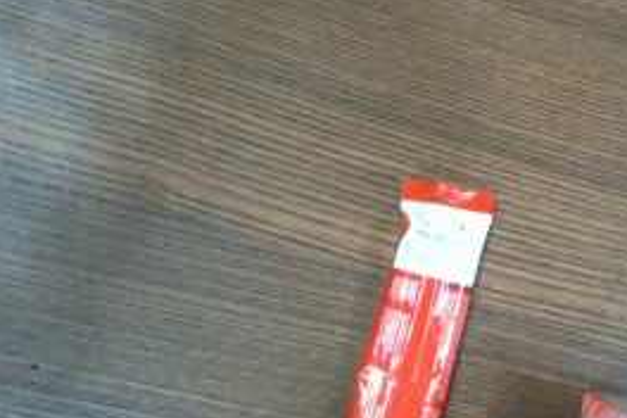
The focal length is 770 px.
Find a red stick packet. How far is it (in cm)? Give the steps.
Pixel: (450, 214)
Endpoints: (354, 391), (439, 413)
Size in pixels = √((439 - 354)² + (413 - 391)²) = 88 px
Real size ≈ 2.8 cm
Depth = focal length × real size / size in pixels = 770 × 2.8 / 88 = 24.5 cm
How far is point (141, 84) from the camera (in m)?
0.25
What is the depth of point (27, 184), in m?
0.24
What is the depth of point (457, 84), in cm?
26.7
